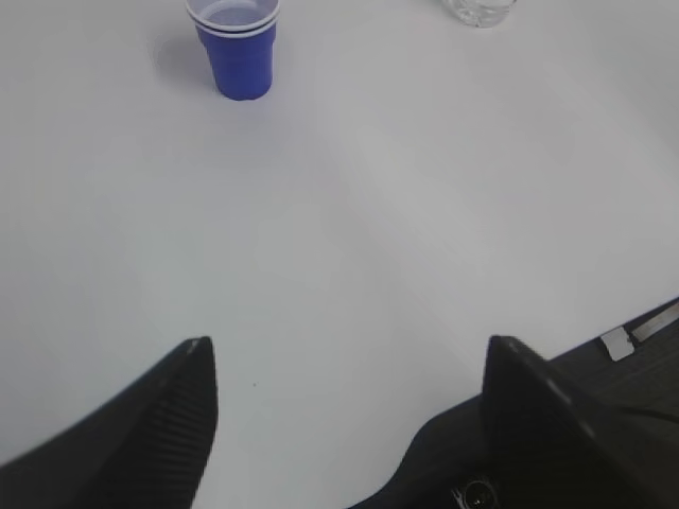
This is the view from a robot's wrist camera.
**Kindly provide the distance between the spot at pixel <176, 145> and the spot at pixel <577, 280>. Report lengths in metres.**
The 3D distance between the spot at pixel <176, 145> and the spot at pixel <577, 280> comes to 0.337 m.

**what's the real distance the spot at pixel <142, 206> to the spot at pixel <20, 240>
Report lengths in metres.**
The estimated distance from the spot at pixel <20, 240> to the spot at pixel <142, 206> is 0.088 m.

**Camera distance of the spot at pixel <667, 19>? Report lengths in metres.**
The spot at pixel <667, 19> is at a depth of 0.550 m.

**Distance between the spot at pixel <667, 19> and the spot at pixel <148, 196> please
Report lengths in metres.**
Measured point to point, the spot at pixel <667, 19> and the spot at pixel <148, 196> are 0.549 m apart.

**depth from camera for the spot at pixel <577, 280>
Report lengths in metres.**
From the lens, the spot at pixel <577, 280> is about 0.403 m away.

**Does the spot at pixel <148, 196> lie beyond 0.6 m of the camera? Write 1 for yes and 0 for no.**
0

**camera to the spot at pixel <142, 206> distance pls
Report lengths in metres.**
In camera coordinates, the spot at pixel <142, 206> has a depth of 0.406 m.

**What distance is the spot at pixel <367, 208> from the camera at? Report lengths in metres.**
In camera coordinates, the spot at pixel <367, 208> has a depth of 0.418 m.

